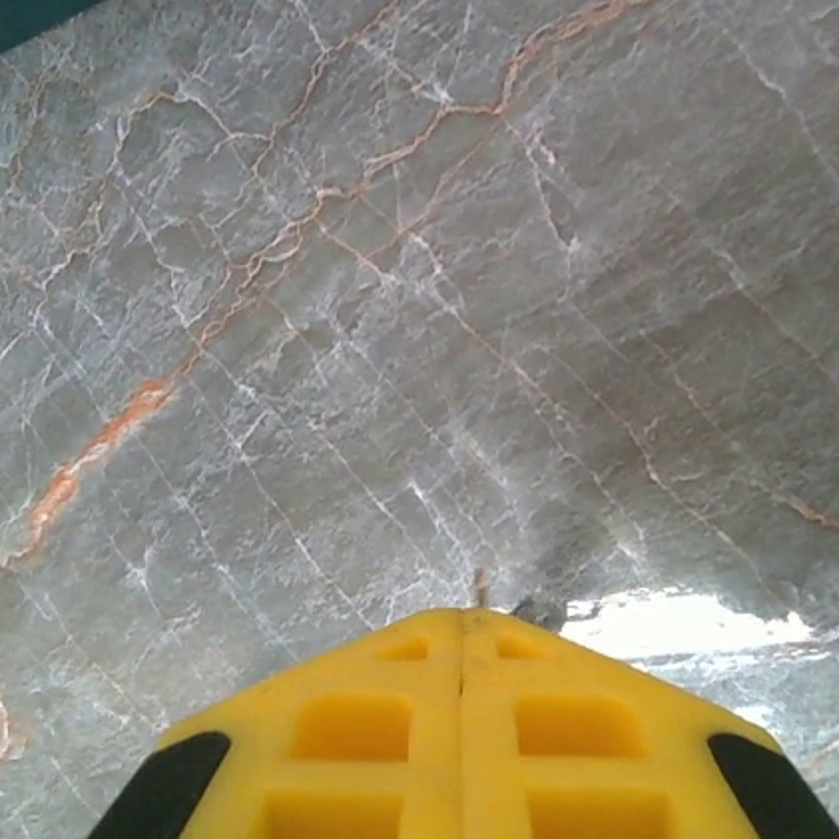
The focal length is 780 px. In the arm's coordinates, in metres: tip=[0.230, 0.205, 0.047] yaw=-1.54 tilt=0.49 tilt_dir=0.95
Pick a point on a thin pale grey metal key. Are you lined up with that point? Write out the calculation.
Thin pale grey metal key: at (481, 588)
Going straight down, the gripper lands at: (552, 543)
Error right in the image ~ -0.012 m
Error up in the image ~ -0.010 m
Image right, in the arm's axes = (cos(yaw), sin(yaw)) = (cos(-1.54), sin(-1.54)) = (0.031, -1.000)
Image up, in the arm's axes = (-sin(yaw), cos(yaw)) = (1.000, 0.031)
Move = error right * image right + error up * image up = -0.012 * (0.031, -1.000) + (-0.010) * (1.000, 0.031) = (-0.010, 0.012) m
Goal = tip + move = (0.230, 0.205) + (-0.010, 0.012) = (0.220, 0.217) m
Length of the move = sqrt((-0.010)**2 + 0.012**2) = 0.016 m
Lined up (within 0.02 m)? 0.016 < 0.02, so yes
